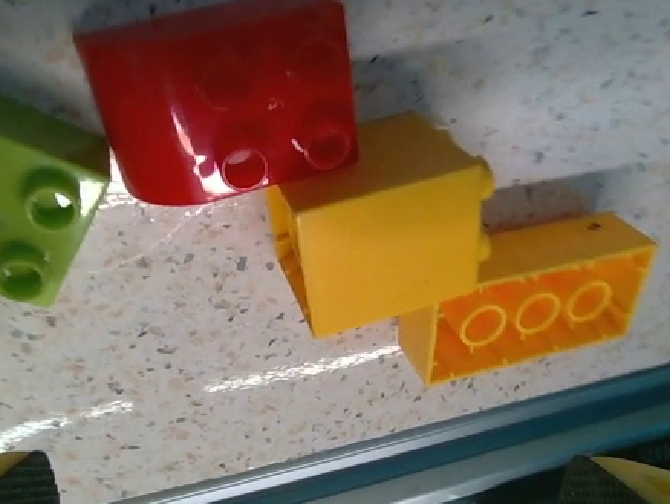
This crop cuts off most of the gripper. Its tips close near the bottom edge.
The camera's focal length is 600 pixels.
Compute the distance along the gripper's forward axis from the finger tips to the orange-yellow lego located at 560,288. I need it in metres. Still 0.070 m.
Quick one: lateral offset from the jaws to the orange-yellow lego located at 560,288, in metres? I'd say 0.066 m to the right.
